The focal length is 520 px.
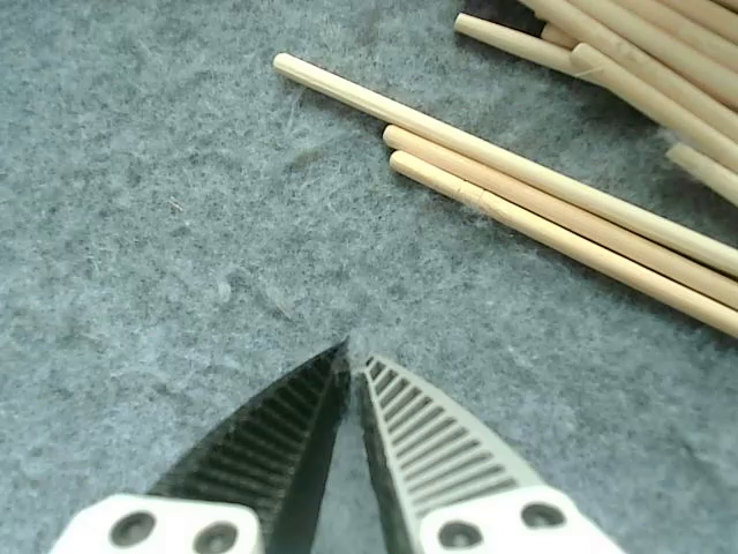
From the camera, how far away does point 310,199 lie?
5.80 inches

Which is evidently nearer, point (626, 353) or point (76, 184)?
point (626, 353)

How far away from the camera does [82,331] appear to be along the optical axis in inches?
6.01

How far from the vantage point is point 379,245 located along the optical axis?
5.64 inches

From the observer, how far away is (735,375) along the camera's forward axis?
0.128 metres

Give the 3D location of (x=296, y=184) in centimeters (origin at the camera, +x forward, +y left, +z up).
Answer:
(14.8, 2.0, 2.6)

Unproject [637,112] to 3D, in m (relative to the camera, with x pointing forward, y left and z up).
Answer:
(0.136, -0.070, 0.042)

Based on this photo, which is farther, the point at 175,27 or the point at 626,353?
the point at 175,27

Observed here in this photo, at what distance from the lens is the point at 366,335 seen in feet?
0.463

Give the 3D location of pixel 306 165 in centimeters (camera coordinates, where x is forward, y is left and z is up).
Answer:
(14.8, 1.8, 3.1)

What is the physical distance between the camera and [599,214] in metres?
0.133

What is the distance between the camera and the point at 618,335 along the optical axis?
0.434 ft

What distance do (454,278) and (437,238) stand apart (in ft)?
0.039

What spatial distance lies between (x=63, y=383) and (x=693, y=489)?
171 millimetres

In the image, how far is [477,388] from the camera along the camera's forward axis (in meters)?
0.136

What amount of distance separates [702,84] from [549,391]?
0.086 meters

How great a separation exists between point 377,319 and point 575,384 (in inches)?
2.10

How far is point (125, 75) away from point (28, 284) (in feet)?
0.228

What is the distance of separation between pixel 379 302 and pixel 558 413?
54mm

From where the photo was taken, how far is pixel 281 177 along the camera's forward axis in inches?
5.87

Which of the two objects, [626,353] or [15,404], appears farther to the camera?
[15,404]
